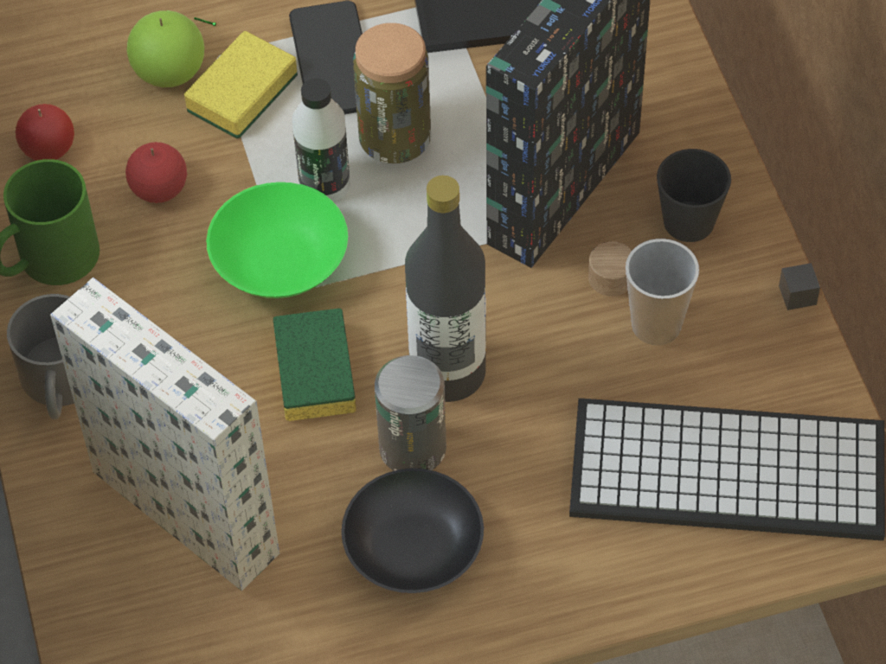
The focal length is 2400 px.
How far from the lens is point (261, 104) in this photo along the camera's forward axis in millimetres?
2588

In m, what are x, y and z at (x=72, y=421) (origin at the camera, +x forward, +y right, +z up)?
(2.387, -0.369, -0.089)

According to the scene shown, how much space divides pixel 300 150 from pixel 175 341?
0.42m

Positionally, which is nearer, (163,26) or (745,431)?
(745,431)

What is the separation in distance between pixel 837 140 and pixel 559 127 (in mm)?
466

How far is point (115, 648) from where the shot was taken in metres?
2.25

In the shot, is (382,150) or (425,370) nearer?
(425,370)

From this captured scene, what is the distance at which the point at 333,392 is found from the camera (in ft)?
7.76

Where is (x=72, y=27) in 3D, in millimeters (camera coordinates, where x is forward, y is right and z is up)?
(2676, -413, 340)

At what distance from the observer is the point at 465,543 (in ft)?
7.51

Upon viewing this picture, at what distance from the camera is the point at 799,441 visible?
2344 millimetres

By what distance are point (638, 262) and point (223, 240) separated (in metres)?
0.43

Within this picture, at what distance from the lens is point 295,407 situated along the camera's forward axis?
2.36m

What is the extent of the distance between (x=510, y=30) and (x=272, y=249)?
383mm

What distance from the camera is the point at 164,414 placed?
2.09m

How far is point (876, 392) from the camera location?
2.76 m

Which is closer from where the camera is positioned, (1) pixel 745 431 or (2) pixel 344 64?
(1) pixel 745 431
